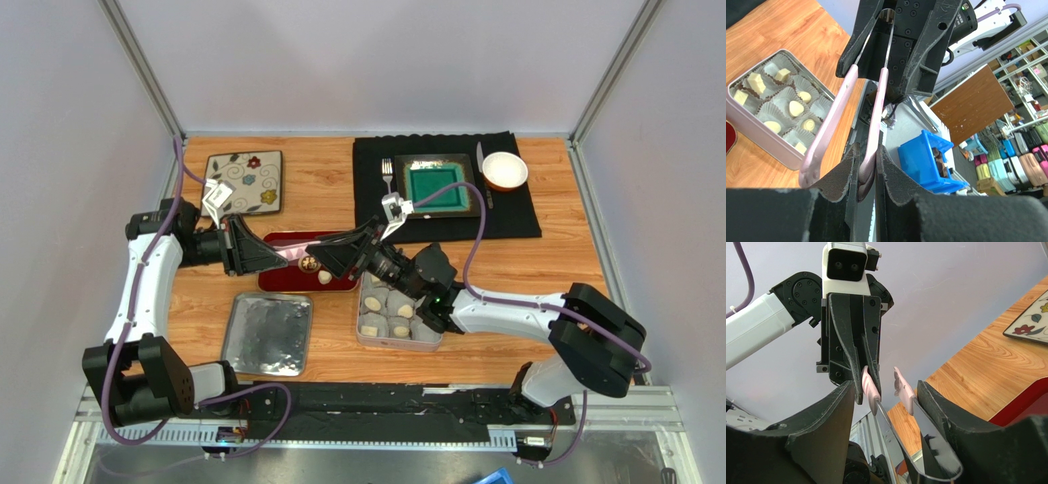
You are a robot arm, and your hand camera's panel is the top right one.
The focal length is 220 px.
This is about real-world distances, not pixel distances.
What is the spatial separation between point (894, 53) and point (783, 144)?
23.8 centimetres

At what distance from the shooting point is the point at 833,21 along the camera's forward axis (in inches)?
30.01

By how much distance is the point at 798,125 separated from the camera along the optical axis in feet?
1.353

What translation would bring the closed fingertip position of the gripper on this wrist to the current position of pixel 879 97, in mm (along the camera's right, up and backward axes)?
(8, 38, -16)

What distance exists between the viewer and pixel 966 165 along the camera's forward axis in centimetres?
376.7

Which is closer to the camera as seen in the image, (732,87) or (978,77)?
(732,87)

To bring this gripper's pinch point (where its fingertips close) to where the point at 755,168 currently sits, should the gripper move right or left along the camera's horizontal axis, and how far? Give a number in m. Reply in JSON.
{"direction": "left", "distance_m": 0.202}

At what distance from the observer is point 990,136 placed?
158.13 inches

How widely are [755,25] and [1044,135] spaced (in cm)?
438.7

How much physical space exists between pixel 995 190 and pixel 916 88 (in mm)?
3747

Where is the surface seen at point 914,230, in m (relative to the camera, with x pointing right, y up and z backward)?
(0.004, -0.017, -0.033)

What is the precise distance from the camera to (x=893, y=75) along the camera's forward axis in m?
0.232

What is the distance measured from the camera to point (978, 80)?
2471 mm

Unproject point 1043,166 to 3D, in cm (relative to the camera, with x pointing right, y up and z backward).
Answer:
(236.3, -68.7, -348.6)

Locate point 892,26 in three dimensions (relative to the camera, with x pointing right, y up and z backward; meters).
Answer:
(0.005, 0.093, -0.218)

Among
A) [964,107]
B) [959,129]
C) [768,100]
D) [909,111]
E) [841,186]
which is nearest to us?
[841,186]

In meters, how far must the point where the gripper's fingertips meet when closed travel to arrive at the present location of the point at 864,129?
0.470

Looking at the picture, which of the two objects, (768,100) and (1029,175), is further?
(1029,175)

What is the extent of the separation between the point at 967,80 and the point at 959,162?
61.32 inches

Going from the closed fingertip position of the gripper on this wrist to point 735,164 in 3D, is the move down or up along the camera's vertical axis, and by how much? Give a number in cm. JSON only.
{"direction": "down", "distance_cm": 4.6}

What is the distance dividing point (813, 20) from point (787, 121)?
0.419m

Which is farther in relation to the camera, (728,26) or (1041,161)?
(1041,161)

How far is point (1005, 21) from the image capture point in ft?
1.398

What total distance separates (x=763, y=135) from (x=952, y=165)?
84.4 cm

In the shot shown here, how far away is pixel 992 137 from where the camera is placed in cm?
400.6

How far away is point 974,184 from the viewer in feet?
11.865

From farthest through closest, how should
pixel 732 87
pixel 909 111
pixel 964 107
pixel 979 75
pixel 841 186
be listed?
pixel 964 107
pixel 979 75
pixel 909 111
pixel 732 87
pixel 841 186
